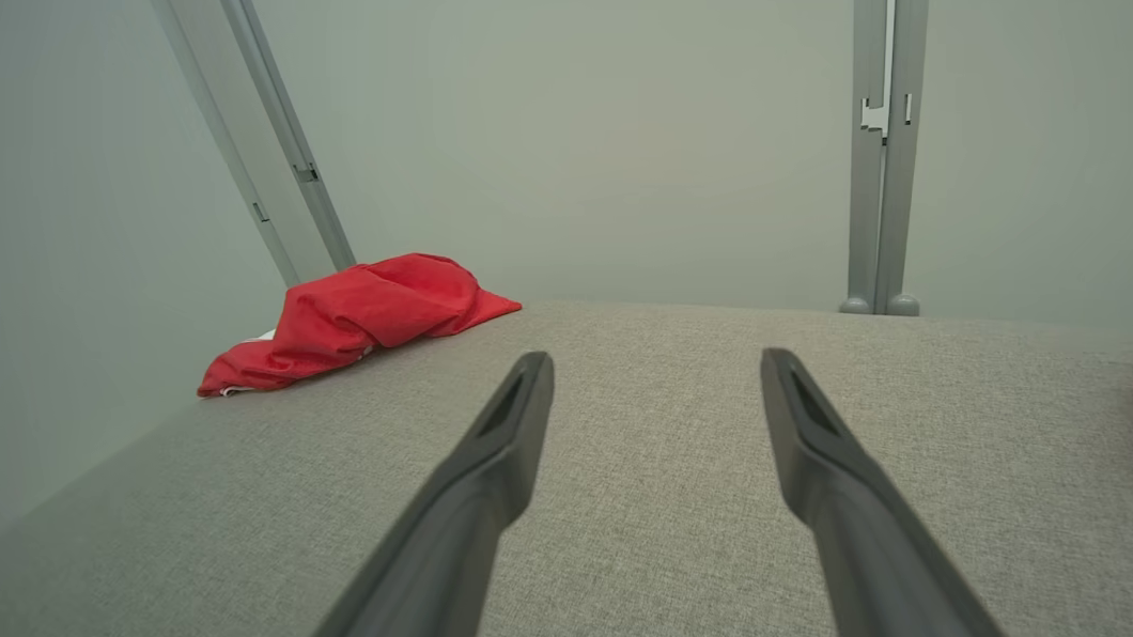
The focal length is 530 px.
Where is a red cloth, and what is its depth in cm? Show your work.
Position in the image: (407, 297)
Endpoints: (336, 274), (361, 356)
Size in the image = sqrt((361 - 336)**2 + (356 - 274)**2) = 86 px
True size ~ 7.3 cm
Distance = focal length * true size / size in the image = 530 * 7.3 / 86 = 45.0 cm
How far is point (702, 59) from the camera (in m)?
0.604
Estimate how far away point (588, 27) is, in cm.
62.9
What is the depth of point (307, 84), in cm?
80.3
